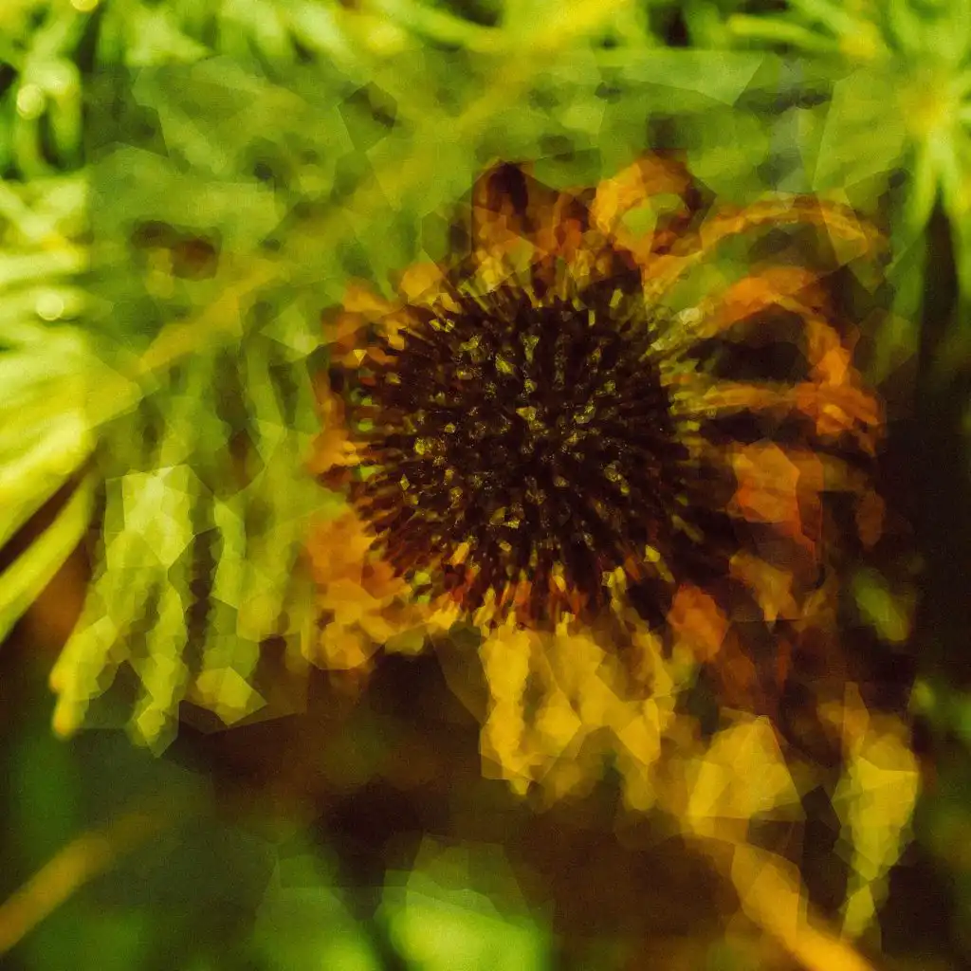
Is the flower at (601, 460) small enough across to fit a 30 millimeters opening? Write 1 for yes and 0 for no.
0
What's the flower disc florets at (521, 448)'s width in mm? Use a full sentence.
To grasp the flower disc florets at (521, 448), the gripper must open about 25 millimeters.
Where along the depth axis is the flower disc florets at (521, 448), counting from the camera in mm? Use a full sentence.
The camera is separated from the flower disc florets at (521, 448) by 97 millimeters.
